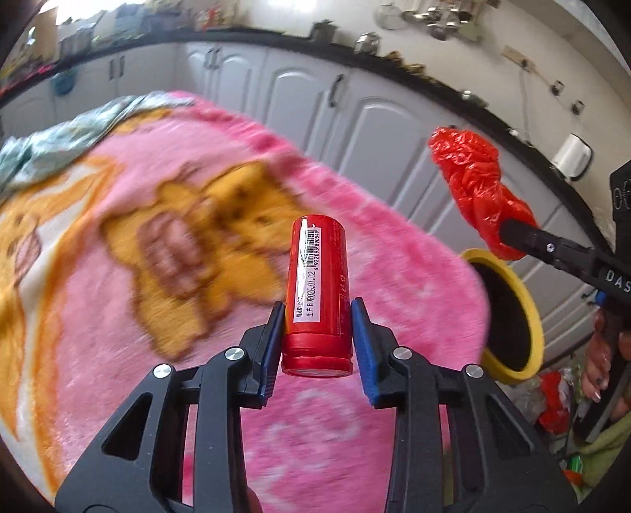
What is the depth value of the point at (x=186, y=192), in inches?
9.0 inches
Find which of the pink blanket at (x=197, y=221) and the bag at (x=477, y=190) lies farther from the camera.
the pink blanket
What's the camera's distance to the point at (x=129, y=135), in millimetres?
282 millimetres
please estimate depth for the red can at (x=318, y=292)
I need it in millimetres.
113 millimetres
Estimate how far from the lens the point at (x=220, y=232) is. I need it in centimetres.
20.8 centimetres
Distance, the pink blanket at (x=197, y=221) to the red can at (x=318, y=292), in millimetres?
150 millimetres
